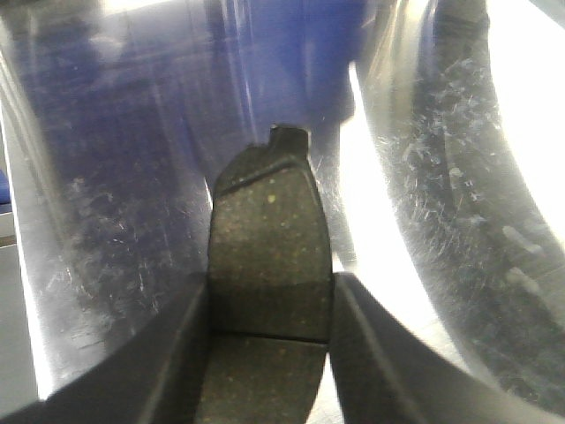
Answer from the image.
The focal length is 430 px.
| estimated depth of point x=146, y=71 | 39 centimetres |
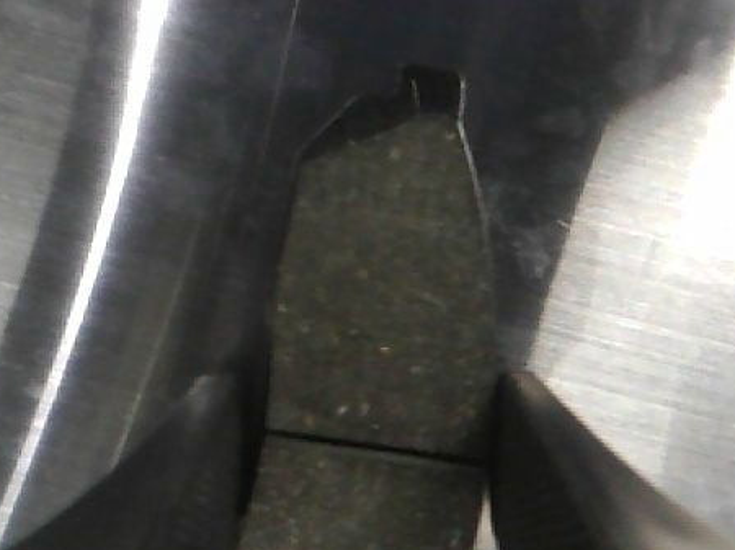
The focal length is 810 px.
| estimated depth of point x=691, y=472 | 13 centimetres |
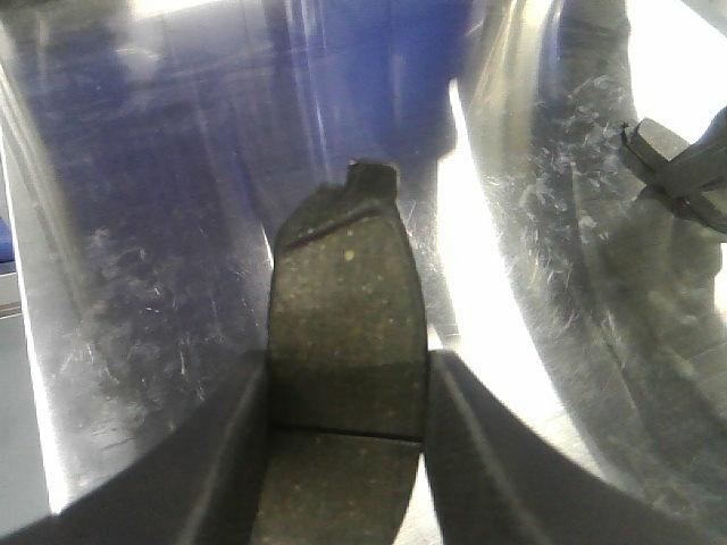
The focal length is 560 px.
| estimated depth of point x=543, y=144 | 40 centimetres |
